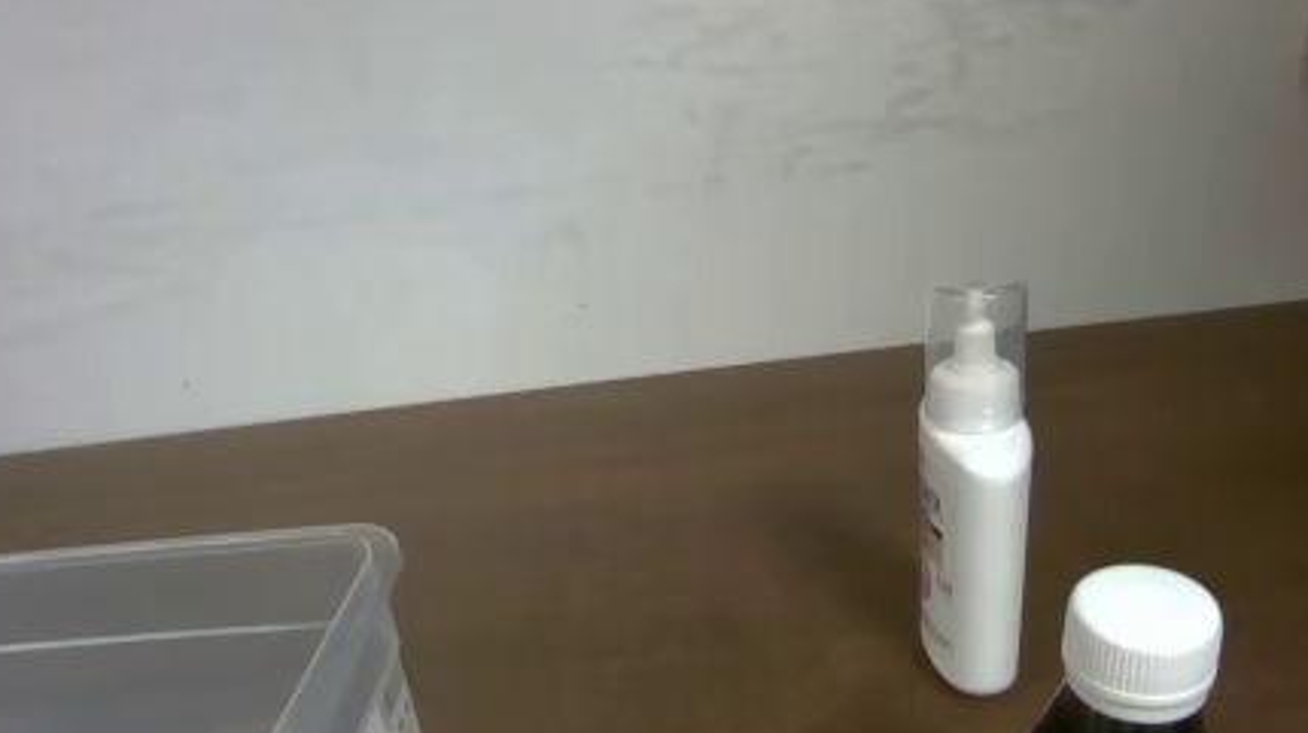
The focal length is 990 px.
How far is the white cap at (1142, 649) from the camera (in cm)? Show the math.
True size: about 3.3 cm
Opposite edges: (1142, 567), (1142, 722)
Size in the image = 722 - 567 = 155 px
Depth = focal length * true size / size in the image = 990 * 3.3 / 155 = 21.1 cm
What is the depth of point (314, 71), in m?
0.55
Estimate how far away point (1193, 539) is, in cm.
41.2
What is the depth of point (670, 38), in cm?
54.0
